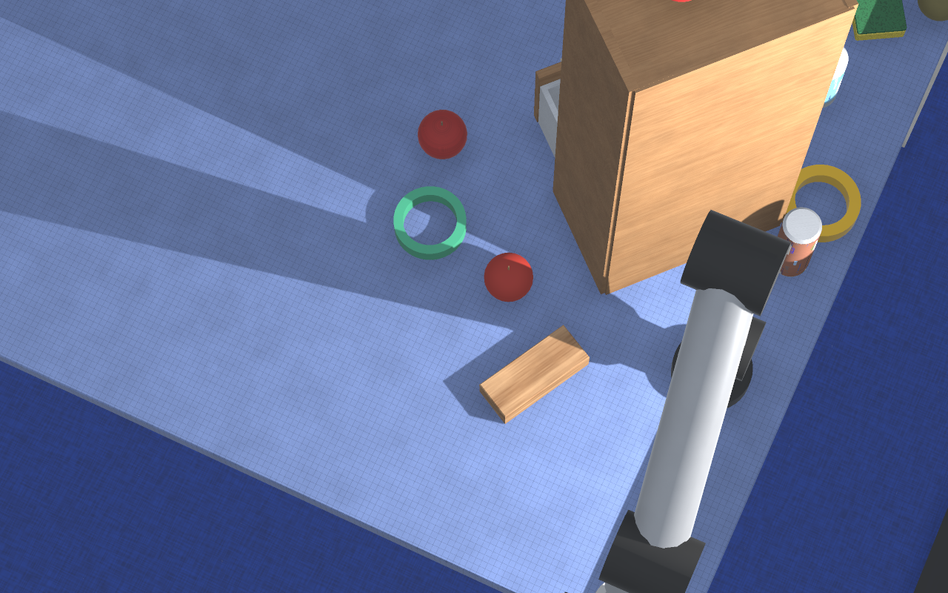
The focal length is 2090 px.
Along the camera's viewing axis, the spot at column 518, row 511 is 2.8 m out.
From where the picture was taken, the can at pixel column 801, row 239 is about 2.8 m away.
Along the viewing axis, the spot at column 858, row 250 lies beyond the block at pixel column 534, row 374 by 1.0 m.
